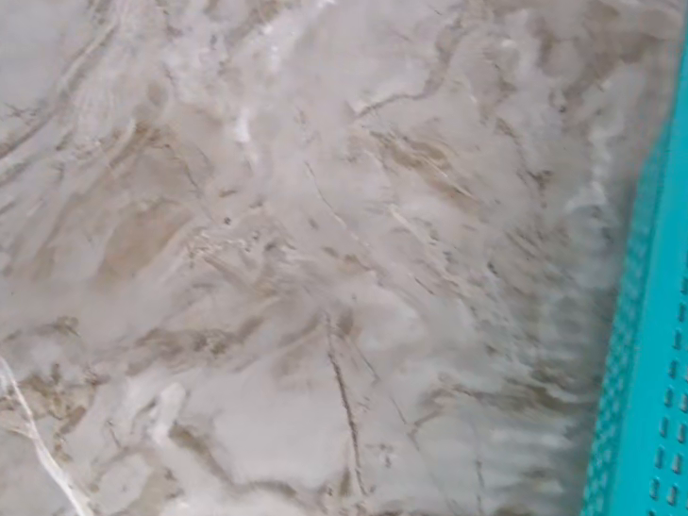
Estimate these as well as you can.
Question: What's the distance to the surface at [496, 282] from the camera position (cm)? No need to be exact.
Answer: About 36cm

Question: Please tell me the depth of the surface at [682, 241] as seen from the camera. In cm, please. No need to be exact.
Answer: About 25cm

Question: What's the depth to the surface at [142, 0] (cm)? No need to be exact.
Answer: About 41cm

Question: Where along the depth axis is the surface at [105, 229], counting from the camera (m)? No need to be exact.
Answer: About 0.34m

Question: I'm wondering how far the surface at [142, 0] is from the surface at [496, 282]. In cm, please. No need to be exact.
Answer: About 27cm

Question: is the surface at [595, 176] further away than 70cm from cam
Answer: Nope

